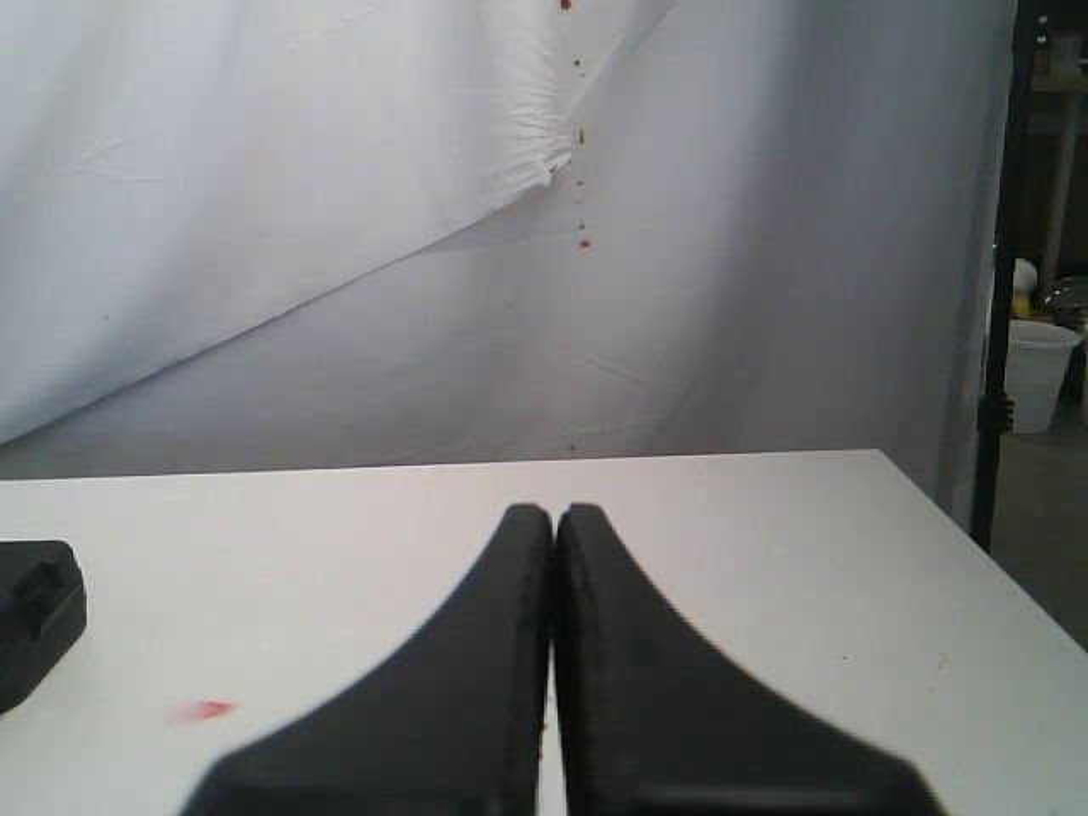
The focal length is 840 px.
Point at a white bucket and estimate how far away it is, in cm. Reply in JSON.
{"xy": [1041, 347], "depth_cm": 239.1}
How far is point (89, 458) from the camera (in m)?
0.983
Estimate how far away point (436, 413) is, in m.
0.992
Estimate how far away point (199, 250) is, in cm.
91.1
